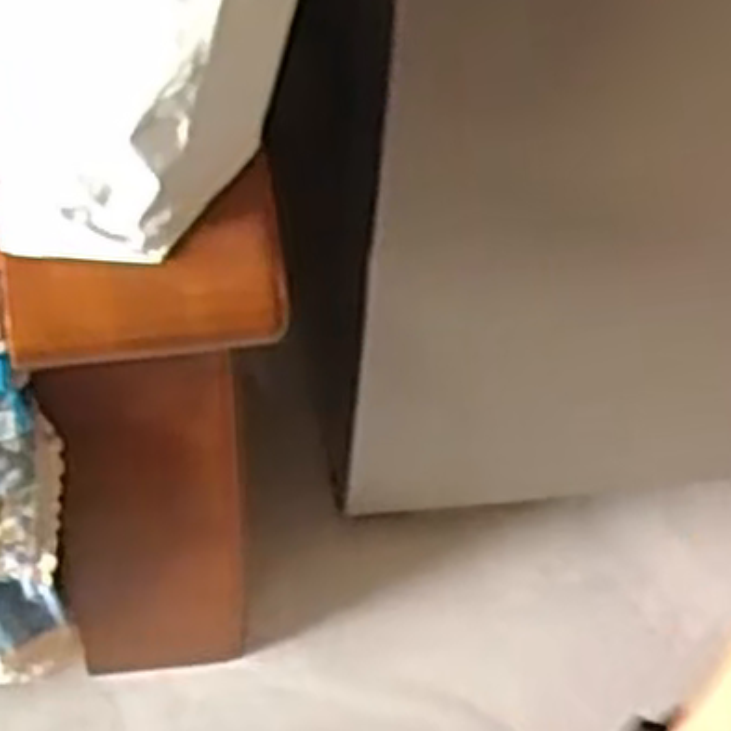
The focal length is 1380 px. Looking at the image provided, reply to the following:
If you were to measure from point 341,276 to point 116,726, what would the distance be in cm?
50.8

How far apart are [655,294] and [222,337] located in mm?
501

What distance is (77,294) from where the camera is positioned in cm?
86.1

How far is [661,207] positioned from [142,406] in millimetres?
462

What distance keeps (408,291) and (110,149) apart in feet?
1.51

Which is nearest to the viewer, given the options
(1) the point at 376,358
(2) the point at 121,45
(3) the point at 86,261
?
(2) the point at 121,45

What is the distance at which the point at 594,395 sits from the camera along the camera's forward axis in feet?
4.36

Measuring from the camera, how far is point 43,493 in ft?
3.32

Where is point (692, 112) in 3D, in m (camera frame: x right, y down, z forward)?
(0.252, -0.197, 1.095)

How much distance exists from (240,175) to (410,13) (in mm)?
166

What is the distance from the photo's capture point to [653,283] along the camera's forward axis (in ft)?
4.08

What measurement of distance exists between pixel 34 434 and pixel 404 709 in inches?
18.08

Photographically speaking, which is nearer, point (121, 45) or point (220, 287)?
point (121, 45)

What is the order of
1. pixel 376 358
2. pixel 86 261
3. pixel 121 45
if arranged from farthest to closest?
pixel 376 358
pixel 86 261
pixel 121 45

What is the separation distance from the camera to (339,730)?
1267 millimetres

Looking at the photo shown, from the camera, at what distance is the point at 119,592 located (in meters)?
1.23

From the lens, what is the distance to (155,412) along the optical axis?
1.07 meters

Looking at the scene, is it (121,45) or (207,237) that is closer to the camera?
(121,45)

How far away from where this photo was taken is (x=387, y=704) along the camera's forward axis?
127.0cm

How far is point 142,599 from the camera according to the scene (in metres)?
1.24

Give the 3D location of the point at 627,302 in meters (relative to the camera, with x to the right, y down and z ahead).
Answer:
(0.231, -0.057, 1.256)

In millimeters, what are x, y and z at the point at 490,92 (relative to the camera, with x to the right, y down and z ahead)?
(91, -202, 1029)
